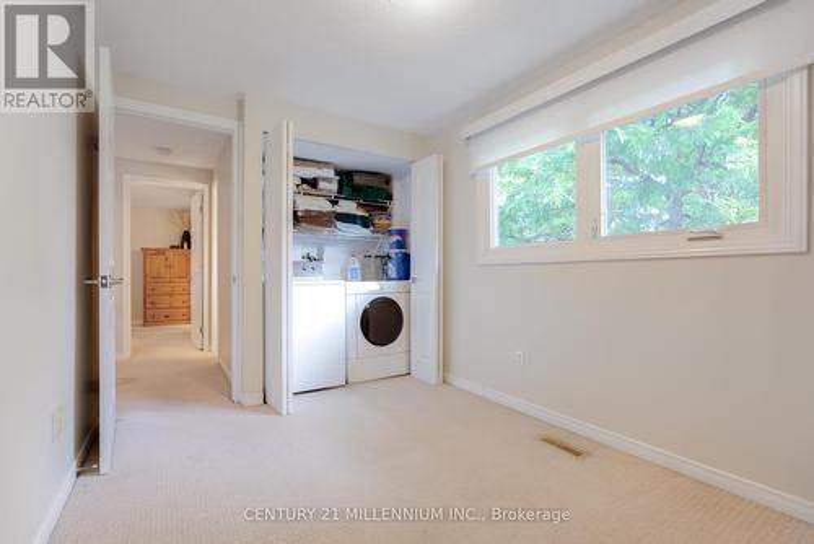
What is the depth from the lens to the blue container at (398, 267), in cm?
379.9
